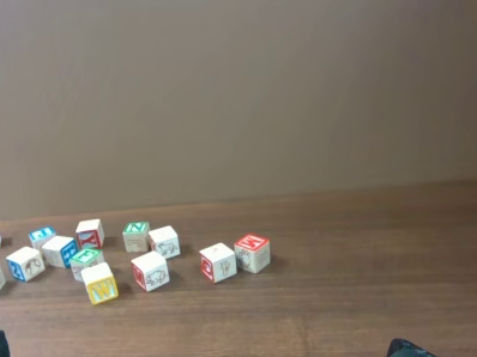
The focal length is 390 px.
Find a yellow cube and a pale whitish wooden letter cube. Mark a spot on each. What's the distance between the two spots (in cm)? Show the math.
Yellow cube: at (97, 274), depth: about 42.1 cm
Pale whitish wooden letter cube: at (217, 256), depth: about 42.9 cm
Offset in the image plane: about 13.2 cm
Depth offset = 42.9 - 42.1 = 0.8 cm
Total distance = sqrt(offset in the image plane^2 + depth offset^2) = sqrt(13.2^2 + 0.8^2) = 13.2 cm
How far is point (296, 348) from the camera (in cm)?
33.4
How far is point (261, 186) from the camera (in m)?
0.623
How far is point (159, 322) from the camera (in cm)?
38.5
